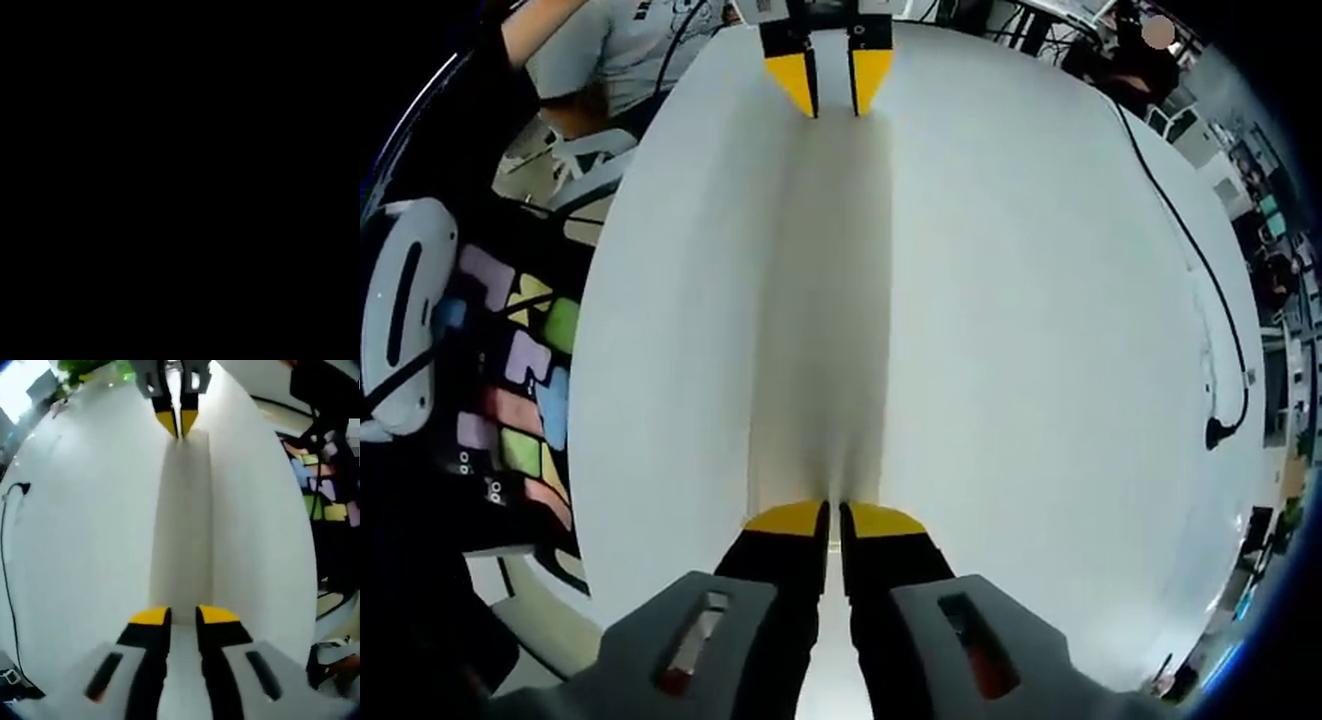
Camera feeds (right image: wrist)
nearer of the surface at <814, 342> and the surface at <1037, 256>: The surface at <814, 342>
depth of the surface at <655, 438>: 15 cm
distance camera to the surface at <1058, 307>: 16 cm
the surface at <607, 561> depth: 14 cm
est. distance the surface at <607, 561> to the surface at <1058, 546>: 30 cm
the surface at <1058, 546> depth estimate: 14 cm
